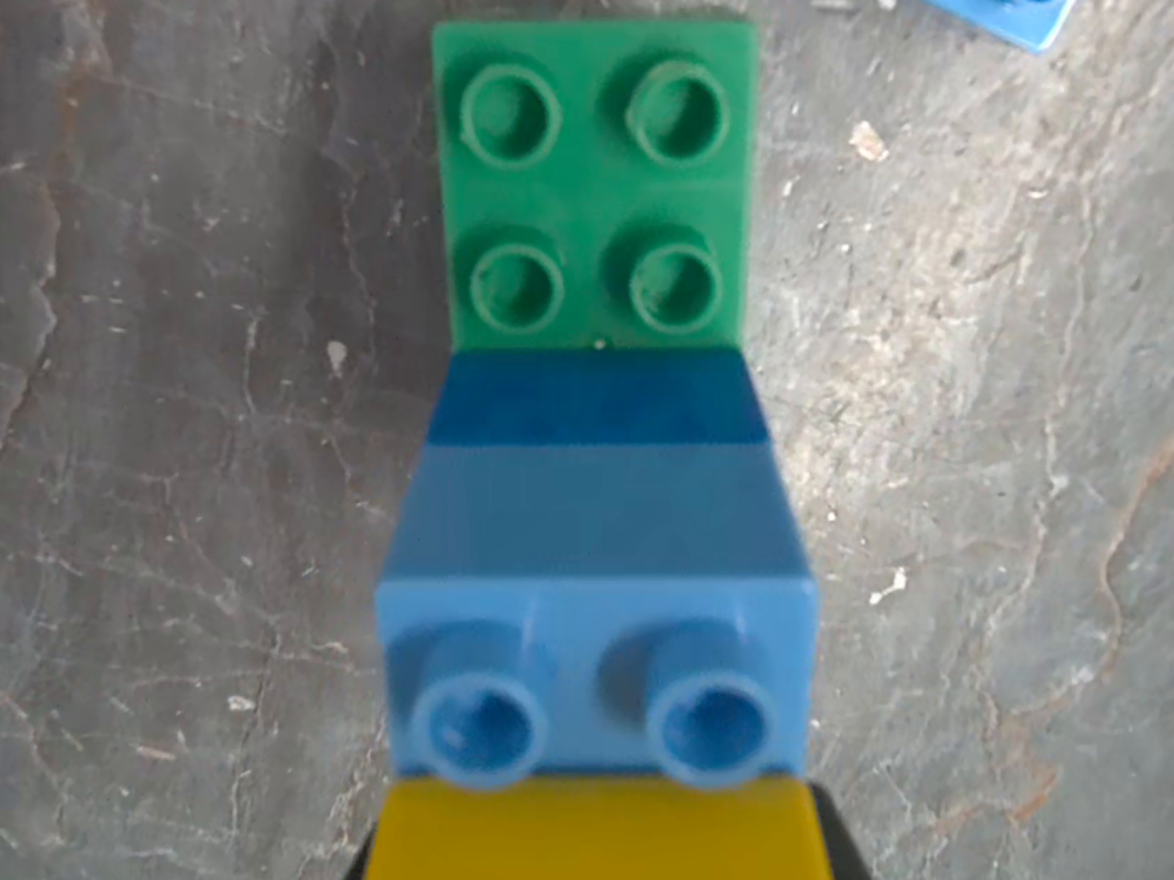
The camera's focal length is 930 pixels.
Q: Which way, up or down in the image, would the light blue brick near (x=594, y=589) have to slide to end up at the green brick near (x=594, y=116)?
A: up
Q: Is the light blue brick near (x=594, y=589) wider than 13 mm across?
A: yes
